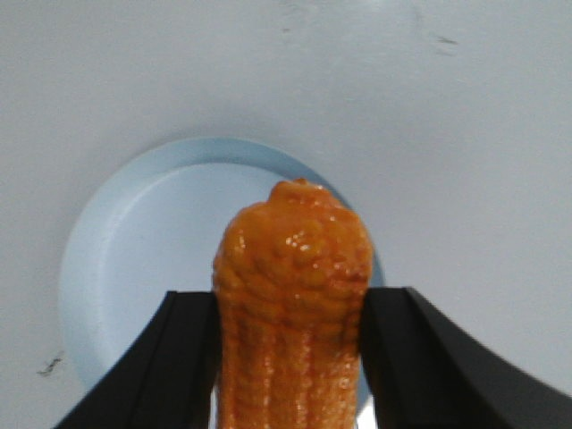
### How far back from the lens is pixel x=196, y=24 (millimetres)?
265

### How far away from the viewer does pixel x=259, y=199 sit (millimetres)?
255

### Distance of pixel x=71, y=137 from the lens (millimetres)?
272

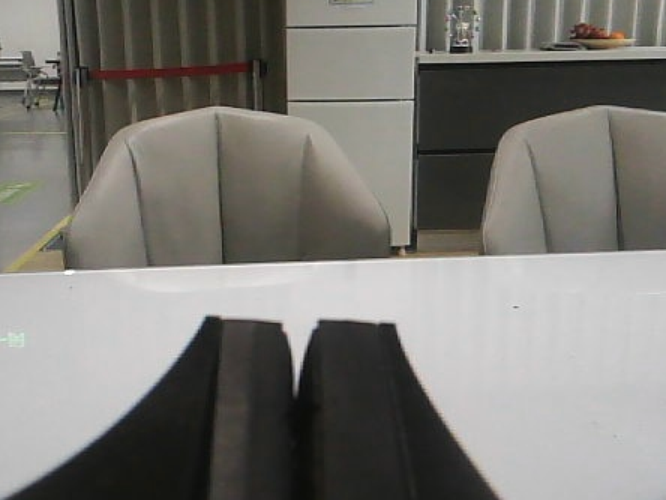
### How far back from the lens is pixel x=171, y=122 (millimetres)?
1168

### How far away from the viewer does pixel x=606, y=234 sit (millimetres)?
1151

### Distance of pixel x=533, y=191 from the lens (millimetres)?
1111

